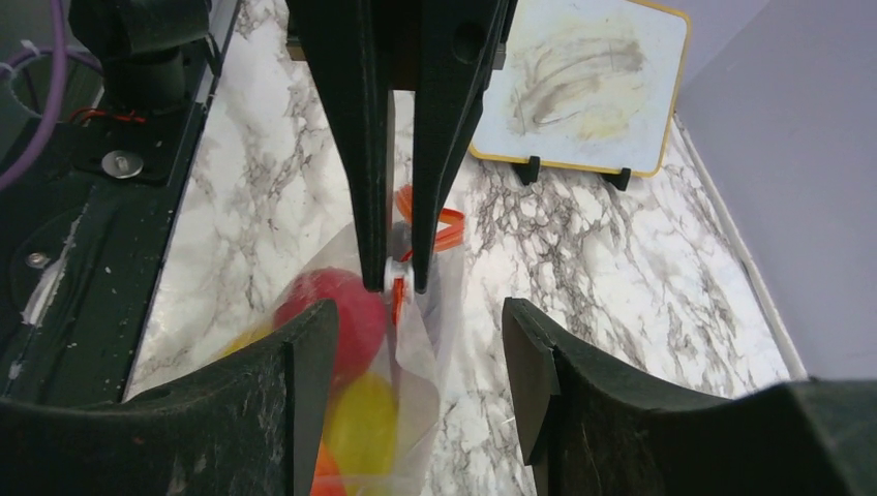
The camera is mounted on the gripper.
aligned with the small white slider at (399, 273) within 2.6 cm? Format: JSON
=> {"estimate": true}
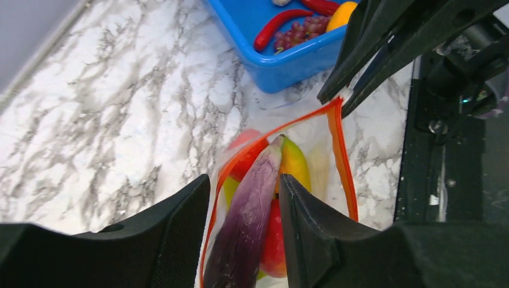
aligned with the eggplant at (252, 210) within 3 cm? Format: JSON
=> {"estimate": false}
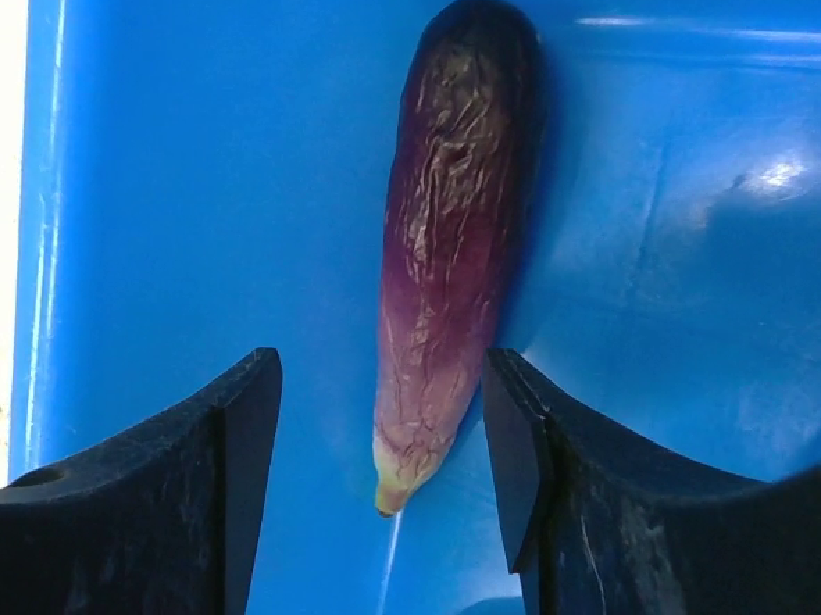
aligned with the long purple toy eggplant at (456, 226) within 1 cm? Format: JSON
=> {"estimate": false}
